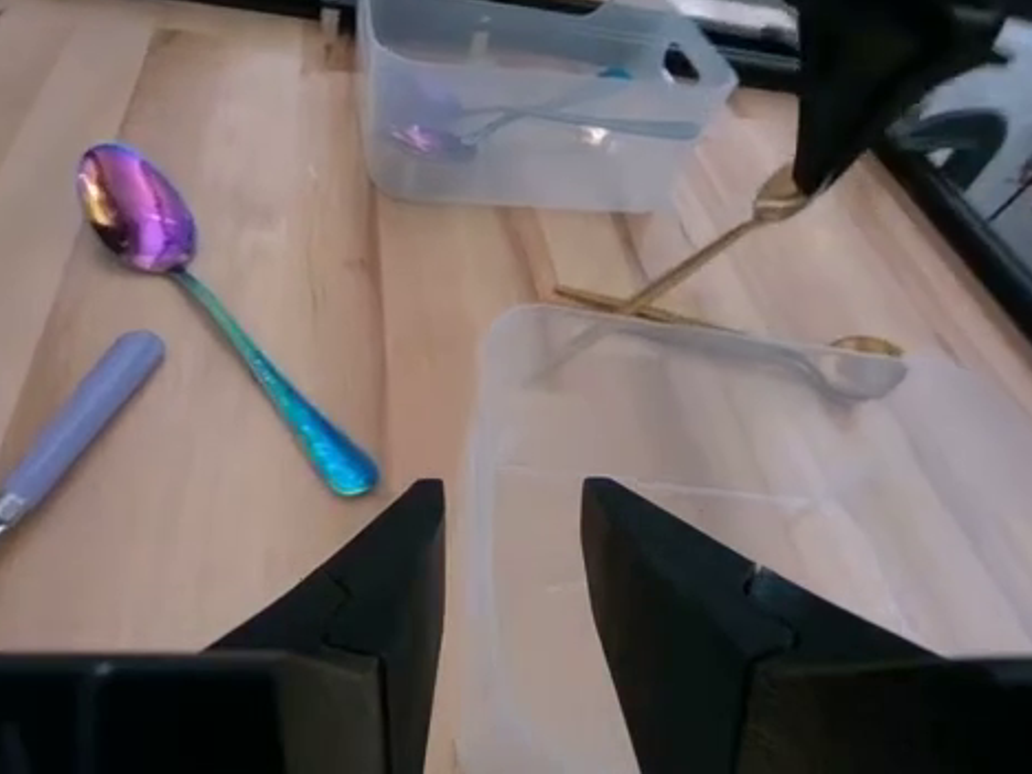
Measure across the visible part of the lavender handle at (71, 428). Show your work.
True span ≈ 8.2 cm
Opposite edges: (12, 497), (154, 333)
Span in pixels = √((154 - 12)² + (497 - 333)²) = 217 px
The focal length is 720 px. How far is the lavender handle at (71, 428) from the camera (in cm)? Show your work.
Distance = focal length · true span / span in pixels = 720 · 8.2 / 217 = 27.2 cm
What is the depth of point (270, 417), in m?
0.28
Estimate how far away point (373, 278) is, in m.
0.34
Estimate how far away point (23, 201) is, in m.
0.33
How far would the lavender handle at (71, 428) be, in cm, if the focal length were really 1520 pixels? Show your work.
Distance = focal length · true span / span in pixels = 1520 · 8.2 / 217 = 57.4 cm
